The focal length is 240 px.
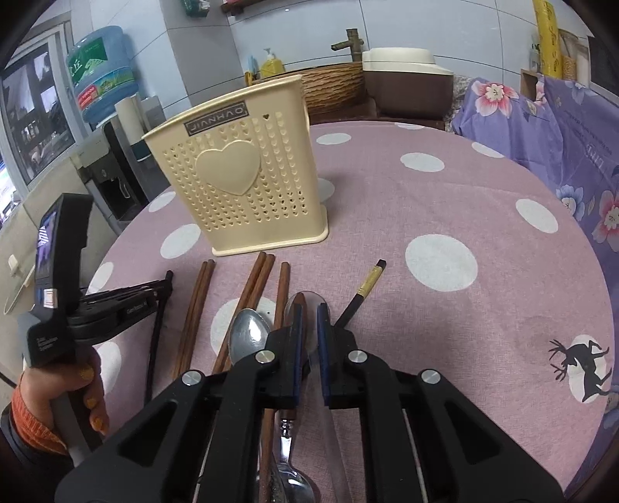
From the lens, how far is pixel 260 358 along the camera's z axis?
3.00 inches

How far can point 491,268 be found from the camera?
0.171m

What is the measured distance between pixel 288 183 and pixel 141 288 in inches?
6.22

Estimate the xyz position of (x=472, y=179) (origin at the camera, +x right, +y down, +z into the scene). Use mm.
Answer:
(232, -100, 270)

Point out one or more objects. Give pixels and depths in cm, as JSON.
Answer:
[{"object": "metal spoon", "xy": [248, 337], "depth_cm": 15.9}, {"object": "black-and-gold chopstick", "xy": [366, 286], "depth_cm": 18.6}, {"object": "wooden-handled utensil", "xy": [288, 415], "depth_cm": 12.3}, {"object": "rice cooker", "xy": [406, 77], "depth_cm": 39.3}, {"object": "cream plastic utensil holder", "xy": [240, 194], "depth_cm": 19.9}]

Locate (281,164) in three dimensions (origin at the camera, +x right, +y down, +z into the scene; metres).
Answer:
(-0.022, -0.069, 0.181)

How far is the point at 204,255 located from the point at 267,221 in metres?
0.101

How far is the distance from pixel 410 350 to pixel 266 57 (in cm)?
116.7

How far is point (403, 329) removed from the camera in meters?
0.158

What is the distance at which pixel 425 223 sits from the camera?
0.750 ft

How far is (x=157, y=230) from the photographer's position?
1.118ft

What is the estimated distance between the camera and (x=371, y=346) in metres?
0.155

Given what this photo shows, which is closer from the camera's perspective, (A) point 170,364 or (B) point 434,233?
(A) point 170,364

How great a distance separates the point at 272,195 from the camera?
203 millimetres

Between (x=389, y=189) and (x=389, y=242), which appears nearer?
(x=389, y=242)

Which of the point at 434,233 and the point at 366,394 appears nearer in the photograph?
the point at 366,394

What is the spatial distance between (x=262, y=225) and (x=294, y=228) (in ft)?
0.106

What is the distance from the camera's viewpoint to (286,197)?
20.5 cm
